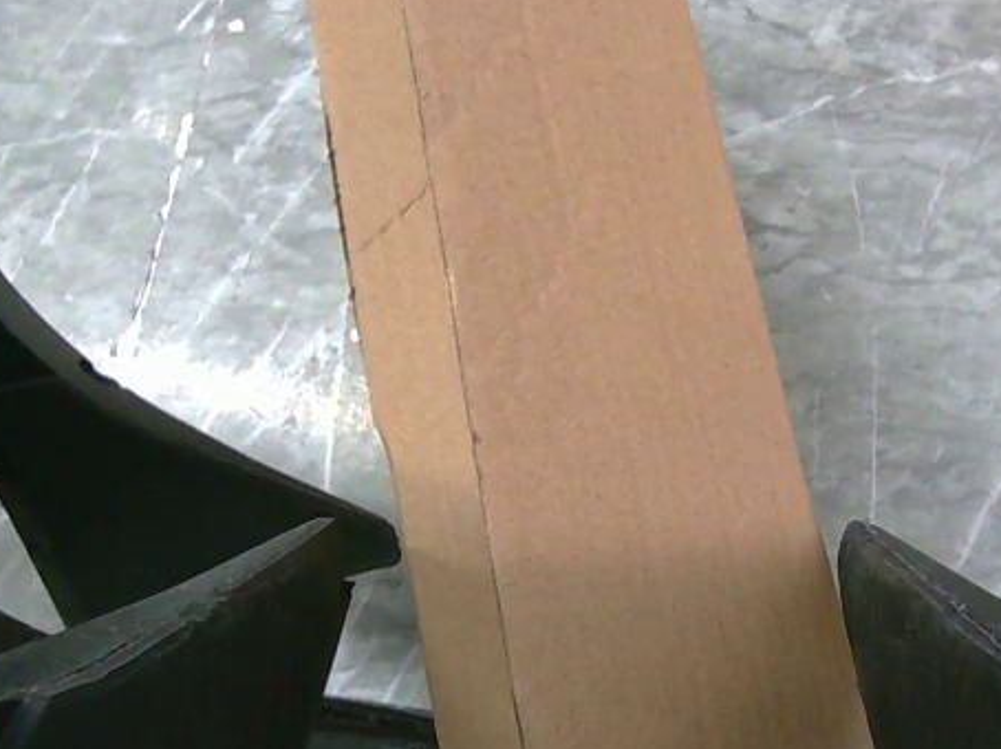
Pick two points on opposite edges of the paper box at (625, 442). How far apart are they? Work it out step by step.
Actual size ≈ 6.7 cm
Opposite edges: (398, 486), (787, 412)
Size in pixels = sqrt((787 - 398)^2 + (486 - 412)^2) = 396 px
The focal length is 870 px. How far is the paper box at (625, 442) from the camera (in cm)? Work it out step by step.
Depth = focal length * actual size / size in pixels = 870 * 6.7 / 396 = 14.7 cm
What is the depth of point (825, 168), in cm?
35.4
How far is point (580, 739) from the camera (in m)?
0.129
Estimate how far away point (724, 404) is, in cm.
14.2
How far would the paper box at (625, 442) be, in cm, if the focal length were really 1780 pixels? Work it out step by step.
Depth = focal length * actual size / size in pixels = 1780 * 6.7 / 396 = 30.1 cm
